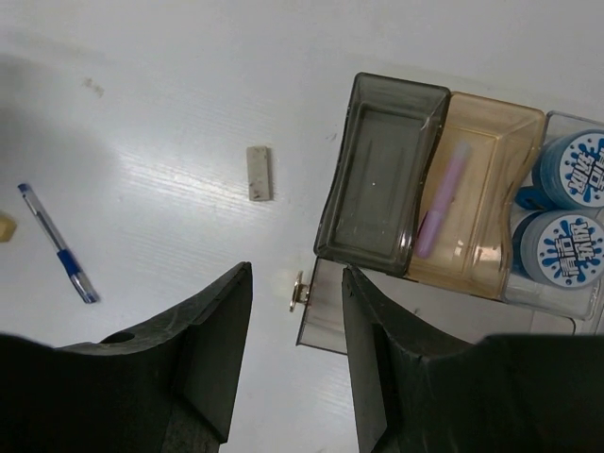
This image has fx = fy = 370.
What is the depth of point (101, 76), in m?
0.39
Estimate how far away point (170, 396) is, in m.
0.07
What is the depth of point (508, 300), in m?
0.34
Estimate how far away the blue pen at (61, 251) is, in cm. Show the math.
Actual size ~ 14.9 cm
Endpoints: (19, 184), (93, 302)
Size in the image = sqrt((93 - 19)**2 + (302 - 184)**2) = 139 px
Depth = focal length * actual size / size in the image = 370 * 14.9 / 139 = 39.7 cm
